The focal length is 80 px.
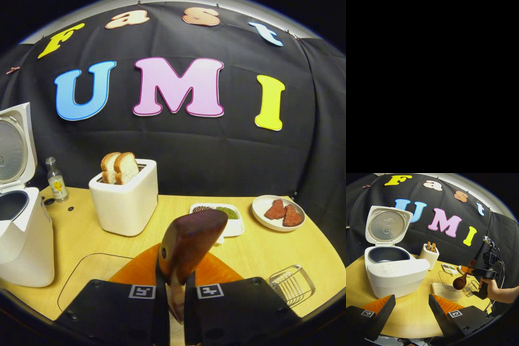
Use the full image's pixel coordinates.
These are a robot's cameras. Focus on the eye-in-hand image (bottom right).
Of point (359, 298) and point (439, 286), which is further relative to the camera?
point (439, 286)

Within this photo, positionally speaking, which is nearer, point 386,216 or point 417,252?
point 386,216

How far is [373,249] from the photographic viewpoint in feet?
0.974

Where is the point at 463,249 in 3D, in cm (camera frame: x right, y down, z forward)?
(43.5, -14.5, 98.1)

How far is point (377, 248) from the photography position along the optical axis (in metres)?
0.323

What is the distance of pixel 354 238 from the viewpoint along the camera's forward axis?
0.474 metres

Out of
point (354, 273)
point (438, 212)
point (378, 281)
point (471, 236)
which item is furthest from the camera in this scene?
point (471, 236)

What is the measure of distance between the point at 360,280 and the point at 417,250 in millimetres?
656

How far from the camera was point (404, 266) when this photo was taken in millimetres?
219

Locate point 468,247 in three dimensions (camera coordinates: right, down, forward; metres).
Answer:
(0.520, -0.193, 0.979)

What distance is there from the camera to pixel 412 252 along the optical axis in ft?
2.680

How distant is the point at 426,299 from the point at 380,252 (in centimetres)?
38.0

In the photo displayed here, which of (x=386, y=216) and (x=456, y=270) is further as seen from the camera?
(x=456, y=270)

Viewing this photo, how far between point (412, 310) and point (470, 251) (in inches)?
42.01

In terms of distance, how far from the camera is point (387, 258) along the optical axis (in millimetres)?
397

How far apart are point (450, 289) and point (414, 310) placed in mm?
264

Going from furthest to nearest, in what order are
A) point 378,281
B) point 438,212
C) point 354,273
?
point 438,212
point 354,273
point 378,281

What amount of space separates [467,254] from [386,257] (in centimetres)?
100.6

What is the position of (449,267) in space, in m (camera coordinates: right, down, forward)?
(0.175, 0.094, 0.775)

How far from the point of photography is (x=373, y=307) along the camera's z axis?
6.6 centimetres

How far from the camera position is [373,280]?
0.507 feet

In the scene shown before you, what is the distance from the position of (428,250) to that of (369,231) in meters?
0.398

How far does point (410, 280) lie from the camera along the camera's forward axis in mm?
221
